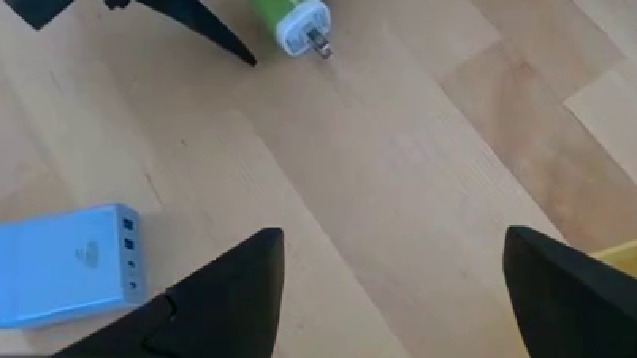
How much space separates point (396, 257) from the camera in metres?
0.244

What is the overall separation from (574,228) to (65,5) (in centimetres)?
24.7

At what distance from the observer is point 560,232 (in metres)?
0.241

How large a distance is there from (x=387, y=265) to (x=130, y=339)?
18.9 cm

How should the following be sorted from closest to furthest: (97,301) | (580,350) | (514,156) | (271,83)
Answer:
(580,350), (97,301), (514,156), (271,83)

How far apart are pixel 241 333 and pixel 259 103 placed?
0.203 metres

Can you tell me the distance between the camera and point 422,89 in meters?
0.268

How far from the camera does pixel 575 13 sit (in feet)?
0.899

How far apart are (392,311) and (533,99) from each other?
0.132 m

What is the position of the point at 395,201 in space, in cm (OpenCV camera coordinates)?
(3.8, 1.1, 25.2)

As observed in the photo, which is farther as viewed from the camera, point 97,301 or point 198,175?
point 198,175

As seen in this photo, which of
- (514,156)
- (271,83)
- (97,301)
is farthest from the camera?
(271,83)

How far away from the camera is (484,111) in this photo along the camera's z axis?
26.2cm

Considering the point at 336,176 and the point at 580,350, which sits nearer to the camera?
the point at 580,350

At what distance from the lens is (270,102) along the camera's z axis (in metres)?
0.272

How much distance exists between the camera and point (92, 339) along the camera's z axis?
65mm

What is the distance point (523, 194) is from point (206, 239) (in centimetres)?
15.6

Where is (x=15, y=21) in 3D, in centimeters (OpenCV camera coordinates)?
(-17.0, -8.9, 29.7)

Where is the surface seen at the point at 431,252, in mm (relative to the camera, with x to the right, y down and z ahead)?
(54, 35, 243)

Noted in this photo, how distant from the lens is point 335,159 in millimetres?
260

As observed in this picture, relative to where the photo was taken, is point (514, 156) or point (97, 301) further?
point (514, 156)

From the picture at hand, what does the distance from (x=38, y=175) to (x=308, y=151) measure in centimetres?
13.7

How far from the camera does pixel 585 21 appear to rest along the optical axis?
27.2 centimetres
